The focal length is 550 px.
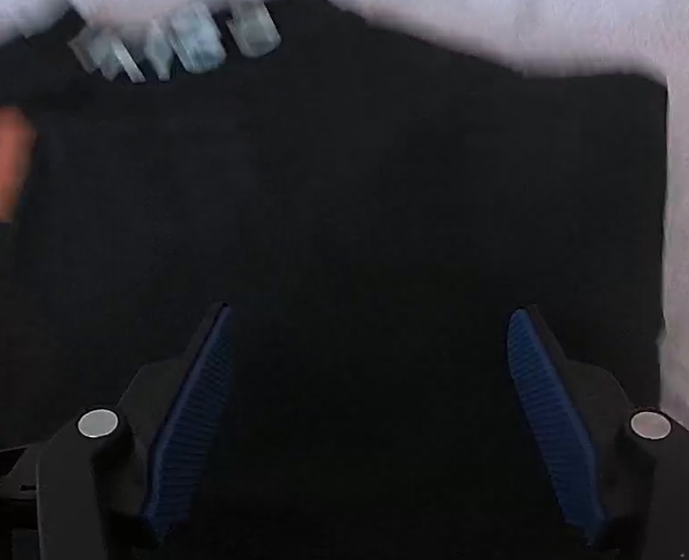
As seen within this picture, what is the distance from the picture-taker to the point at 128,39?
0.221 metres

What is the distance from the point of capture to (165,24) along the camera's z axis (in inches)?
8.77

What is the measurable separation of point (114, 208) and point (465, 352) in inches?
4.63

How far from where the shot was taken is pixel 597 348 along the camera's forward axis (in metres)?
0.124

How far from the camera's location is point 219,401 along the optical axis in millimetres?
102

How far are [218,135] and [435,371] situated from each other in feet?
0.357

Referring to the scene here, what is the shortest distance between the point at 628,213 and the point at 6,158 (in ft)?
0.736

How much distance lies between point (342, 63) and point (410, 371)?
0.391ft

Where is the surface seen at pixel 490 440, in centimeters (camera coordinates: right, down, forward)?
(3.2, 3.7, 11.7)

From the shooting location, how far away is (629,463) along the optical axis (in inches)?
2.75

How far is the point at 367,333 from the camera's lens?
0.452 feet

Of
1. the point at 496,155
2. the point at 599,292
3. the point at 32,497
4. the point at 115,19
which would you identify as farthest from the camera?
the point at 115,19

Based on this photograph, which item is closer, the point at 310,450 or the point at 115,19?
the point at 310,450

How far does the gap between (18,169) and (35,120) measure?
26mm

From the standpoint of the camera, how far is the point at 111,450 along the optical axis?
73mm

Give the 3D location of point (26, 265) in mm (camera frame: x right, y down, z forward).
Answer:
(-104, -1, 159)

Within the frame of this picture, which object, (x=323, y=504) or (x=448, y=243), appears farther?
(x=448, y=243)

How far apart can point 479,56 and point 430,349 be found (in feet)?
0.385

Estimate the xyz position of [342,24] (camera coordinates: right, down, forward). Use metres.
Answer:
(-0.002, -0.101, 0.202)

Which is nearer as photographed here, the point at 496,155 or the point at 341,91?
the point at 496,155

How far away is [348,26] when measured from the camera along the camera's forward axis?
0.201m

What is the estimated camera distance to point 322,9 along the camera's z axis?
0.208 meters

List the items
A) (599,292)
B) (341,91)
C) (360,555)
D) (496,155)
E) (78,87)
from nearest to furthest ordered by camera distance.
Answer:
(360,555) < (599,292) < (496,155) < (341,91) < (78,87)
